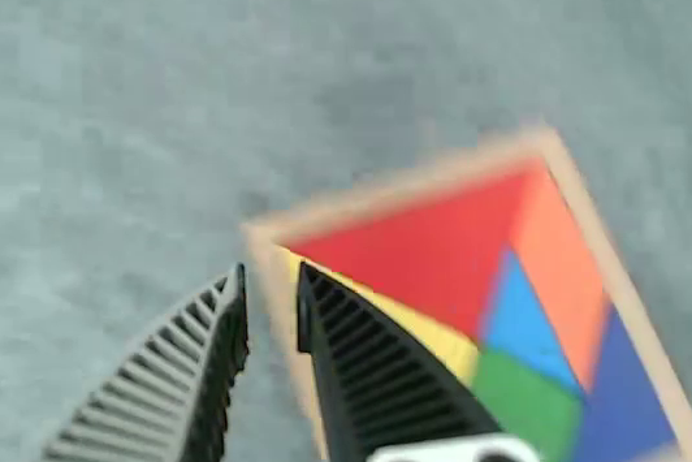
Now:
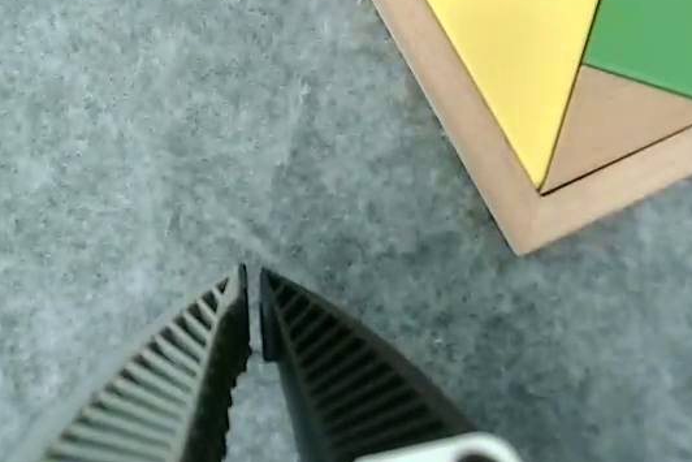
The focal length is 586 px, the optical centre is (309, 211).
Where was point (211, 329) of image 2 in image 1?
on the gripper
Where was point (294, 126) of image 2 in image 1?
hidden
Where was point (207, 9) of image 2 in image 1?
[135, 330]
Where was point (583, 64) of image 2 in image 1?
hidden
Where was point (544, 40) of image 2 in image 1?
hidden
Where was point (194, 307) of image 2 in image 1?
on the gripper
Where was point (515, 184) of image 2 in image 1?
out of view
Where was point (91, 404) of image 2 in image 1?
on the gripper
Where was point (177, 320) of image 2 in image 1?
on the gripper
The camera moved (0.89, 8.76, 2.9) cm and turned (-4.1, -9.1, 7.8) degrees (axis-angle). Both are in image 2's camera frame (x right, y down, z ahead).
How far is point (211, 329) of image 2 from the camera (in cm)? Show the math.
Same point in image 1: it moves with the camera, so can't triangulate
Estimated depth ≈ 10.7 cm
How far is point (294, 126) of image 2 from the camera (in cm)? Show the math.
Same point in image 1: hidden, so can't triangulate
Estimated depth ≈ 15.9 cm
